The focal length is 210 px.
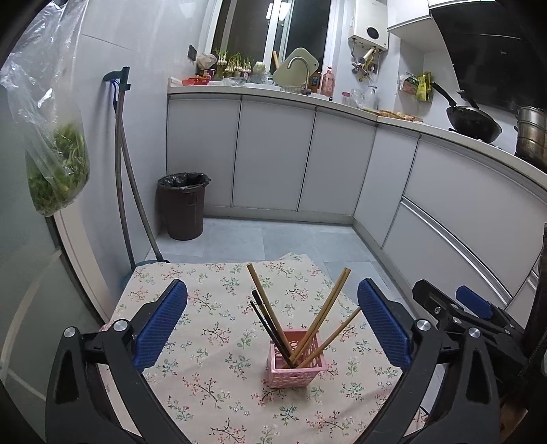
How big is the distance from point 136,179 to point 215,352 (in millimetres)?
737

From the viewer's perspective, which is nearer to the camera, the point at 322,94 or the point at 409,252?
the point at 409,252

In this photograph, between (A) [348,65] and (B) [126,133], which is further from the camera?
(A) [348,65]

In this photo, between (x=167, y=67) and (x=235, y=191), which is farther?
(x=235, y=191)

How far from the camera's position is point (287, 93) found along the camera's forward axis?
937 mm

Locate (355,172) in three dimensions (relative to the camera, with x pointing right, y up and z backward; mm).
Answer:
(506, 311, -1219)

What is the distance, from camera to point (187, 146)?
1024mm

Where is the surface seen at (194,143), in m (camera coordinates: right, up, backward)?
(-0.427, 0.427, -1.022)

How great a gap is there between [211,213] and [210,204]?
6.5 cm

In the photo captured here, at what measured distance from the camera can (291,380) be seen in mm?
262

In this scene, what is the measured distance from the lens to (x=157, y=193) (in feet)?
3.214

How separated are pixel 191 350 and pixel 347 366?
29.9cm

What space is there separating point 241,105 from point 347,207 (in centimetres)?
91.4

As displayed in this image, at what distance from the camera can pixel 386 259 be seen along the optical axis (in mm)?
998

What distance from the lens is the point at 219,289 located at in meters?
0.456

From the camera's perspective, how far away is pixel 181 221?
0.976m

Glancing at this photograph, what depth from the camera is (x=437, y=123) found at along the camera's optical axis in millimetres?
1053
